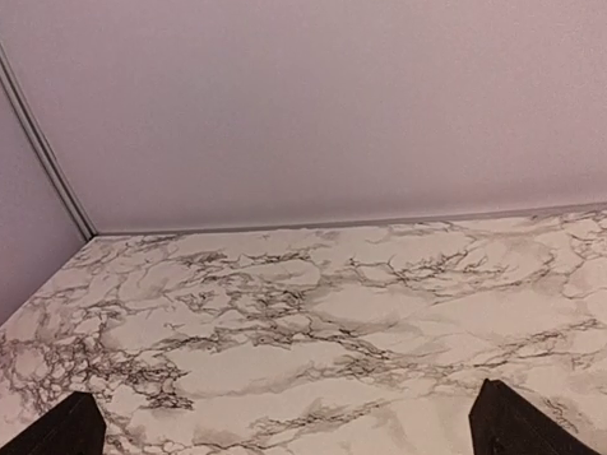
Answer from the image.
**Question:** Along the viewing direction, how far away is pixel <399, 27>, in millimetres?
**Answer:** 466mm.

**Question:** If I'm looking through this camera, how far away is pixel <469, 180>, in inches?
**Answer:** 21.4in.

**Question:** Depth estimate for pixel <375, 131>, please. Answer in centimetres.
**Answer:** 55.9cm.

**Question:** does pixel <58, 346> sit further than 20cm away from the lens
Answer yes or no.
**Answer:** Yes.

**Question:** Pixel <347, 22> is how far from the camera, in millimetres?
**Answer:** 485mm.

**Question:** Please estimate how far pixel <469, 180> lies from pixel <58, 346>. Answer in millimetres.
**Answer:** 644mm.

